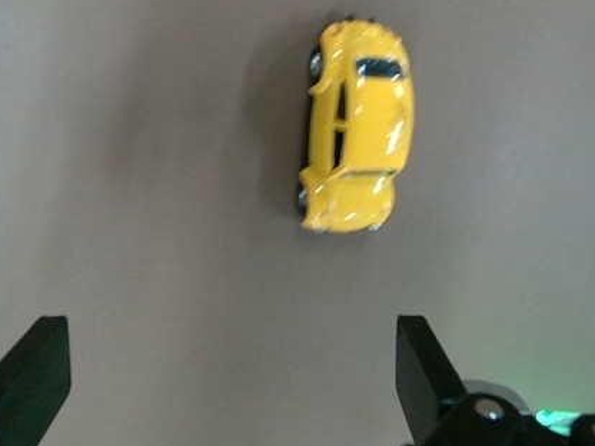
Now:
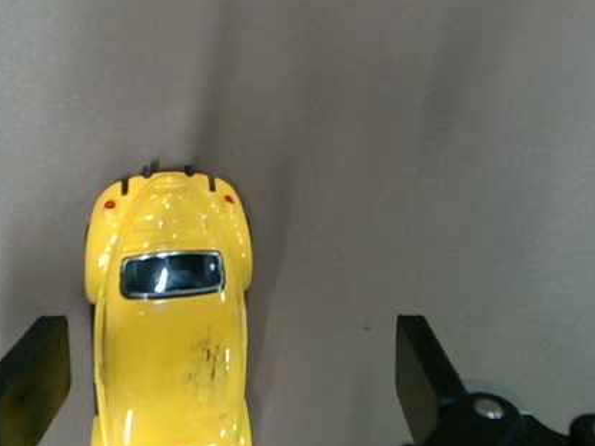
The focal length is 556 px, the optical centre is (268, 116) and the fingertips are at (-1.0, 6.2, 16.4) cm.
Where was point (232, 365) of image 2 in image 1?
[407, 120]
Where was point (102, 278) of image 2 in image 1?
[336, 68]
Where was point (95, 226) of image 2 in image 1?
[327, 43]
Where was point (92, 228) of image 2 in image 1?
[325, 43]
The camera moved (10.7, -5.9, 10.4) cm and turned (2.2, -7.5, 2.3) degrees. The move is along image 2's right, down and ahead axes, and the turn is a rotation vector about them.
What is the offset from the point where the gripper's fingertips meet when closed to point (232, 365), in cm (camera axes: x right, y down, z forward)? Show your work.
Same point in image 1: (407, 120)
Lens distortion: small
Without the rotation = (407, 120) rotated by (-2.2, 7.5, -2.3) degrees = (488, 135)
Disparity in x = 488 - 232 = 256 px
Pixels from centre = 488 - 268 = 220 px
Depth = (focal length * move right - pixels from centre * move ahead) / disparity = (556 * 10.7 - 220 * 10.4) / 256 = (5949.2 - 2288) / 256 = 3661.2 / 256 = 14.3 cm
Right of the camera = (x - centre x) * depth / focal length = (232 - 268) * 14.3 / 556 = -0.9 cm
Down from the camera = (y - centre y) * depth / focal length = (365 - 116) * 14.3 / 556 = 6.4 cm
Offset = (right, down, depth) - fingertips = (-0.9, 6.4, 14.3) - (-1.0, 6.2, 16.4) = (0.1, 0.2, -2.1) cm
Between the fingers? yes
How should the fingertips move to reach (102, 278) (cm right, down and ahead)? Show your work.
Same point in image 1: (336, 68)
Lens distortion: small
Without the rotation = (336, 68) rotated by (-2.2, 7.5, -2.3) degrees = (410, 84)
Disparity in x = 410 - 102 = 308 px
Pixels from centre = 410 - 268 = 142 px
Depth = (focal length * move right - pixels from centre * move ahead) / disparity = (556 * 10.7 - 142 * 10.4) / 308 = (5949.2 - 1476.8) / 308 = 4472.4 / 308 = 14.5 cm
Right of the camera = (x - centre x) * depth / focal length = (102 - 268) * 14.5 / 556 = -4.3 cm
Down from the camera = (y - centre y) * depth / focal length = (278 - 116) * 14.5 / 556 = 4.2 cm
Offset = (right, down, depth) - fingertips = (-4.3, 4.2, 14.5) - (-1.0, 6.2, 16.4) = (-3.3, -2.0, -1.9) cm
Between the fingers? no
